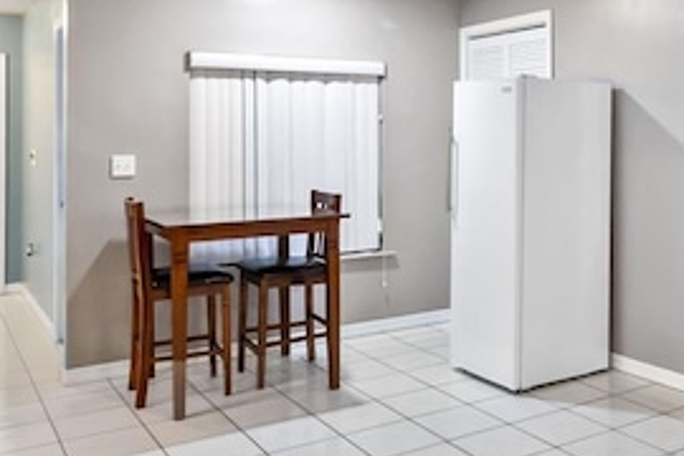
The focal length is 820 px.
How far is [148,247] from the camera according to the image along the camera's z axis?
423 centimetres

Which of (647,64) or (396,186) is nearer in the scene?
(647,64)

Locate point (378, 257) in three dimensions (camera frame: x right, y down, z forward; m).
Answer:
(0.27, 0.19, 5.53)

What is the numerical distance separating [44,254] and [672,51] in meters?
4.45

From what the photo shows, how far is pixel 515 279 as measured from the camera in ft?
13.3

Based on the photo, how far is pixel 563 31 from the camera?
4.69m

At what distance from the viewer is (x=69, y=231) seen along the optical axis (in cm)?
473

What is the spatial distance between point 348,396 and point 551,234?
1.32 m

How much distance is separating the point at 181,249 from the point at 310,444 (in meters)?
1.09

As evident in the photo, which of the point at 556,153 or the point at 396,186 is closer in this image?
the point at 556,153

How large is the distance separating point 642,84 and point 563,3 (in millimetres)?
837

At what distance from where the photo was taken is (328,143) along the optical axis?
5280 mm

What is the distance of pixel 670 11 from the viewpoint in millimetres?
3944

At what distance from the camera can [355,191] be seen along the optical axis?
5.37 meters

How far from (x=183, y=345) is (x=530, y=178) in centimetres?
183

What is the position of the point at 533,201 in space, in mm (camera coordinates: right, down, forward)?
(977, -135, 4061)

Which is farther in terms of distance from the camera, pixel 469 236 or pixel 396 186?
pixel 396 186

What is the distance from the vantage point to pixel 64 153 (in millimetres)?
4732

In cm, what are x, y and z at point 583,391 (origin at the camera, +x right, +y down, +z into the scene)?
(125, 85, 409)

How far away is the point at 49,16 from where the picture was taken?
5.85 metres

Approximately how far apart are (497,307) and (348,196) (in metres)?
1.50
